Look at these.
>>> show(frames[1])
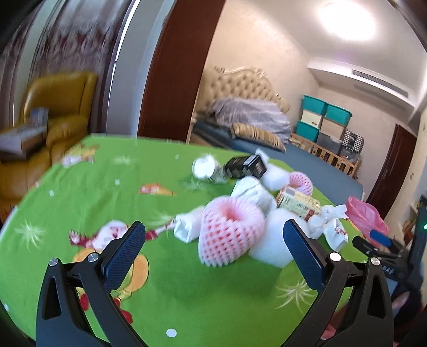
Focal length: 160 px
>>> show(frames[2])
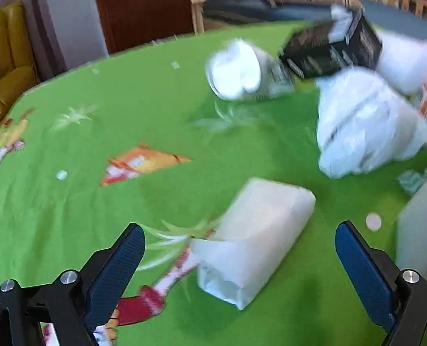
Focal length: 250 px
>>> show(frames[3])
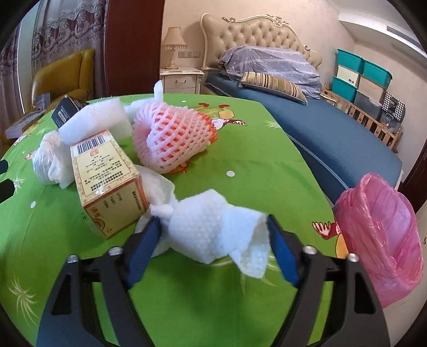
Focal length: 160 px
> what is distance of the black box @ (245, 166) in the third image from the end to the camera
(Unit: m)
Roughly 0.31 metres.
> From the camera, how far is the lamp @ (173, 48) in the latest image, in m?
Around 1.32 metres.
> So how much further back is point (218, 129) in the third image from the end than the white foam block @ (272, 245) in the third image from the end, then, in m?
Close to 1.56 metres.
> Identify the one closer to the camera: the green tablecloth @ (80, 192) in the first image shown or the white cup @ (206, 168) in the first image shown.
The green tablecloth is closer.
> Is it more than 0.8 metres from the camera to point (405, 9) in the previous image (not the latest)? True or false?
True
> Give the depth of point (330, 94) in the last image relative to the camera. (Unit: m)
Approximately 2.30 metres.
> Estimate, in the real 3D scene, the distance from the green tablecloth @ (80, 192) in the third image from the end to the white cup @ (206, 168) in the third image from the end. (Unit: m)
Approximately 0.25 metres.
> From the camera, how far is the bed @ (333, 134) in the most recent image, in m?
Approximately 0.72 metres.
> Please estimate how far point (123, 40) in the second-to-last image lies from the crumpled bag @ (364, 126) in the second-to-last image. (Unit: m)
Approximately 0.68 metres.
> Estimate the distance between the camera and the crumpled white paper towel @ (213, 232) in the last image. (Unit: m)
I'd say 0.10 metres.
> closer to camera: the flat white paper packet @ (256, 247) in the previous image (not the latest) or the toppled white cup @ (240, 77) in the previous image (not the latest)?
The flat white paper packet, by the look of it.
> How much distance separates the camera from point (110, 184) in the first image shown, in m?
Depth: 0.27 metres.
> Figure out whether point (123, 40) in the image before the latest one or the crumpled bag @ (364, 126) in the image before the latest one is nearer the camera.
The crumpled bag @ (364, 126) in the image before the latest one is nearer.
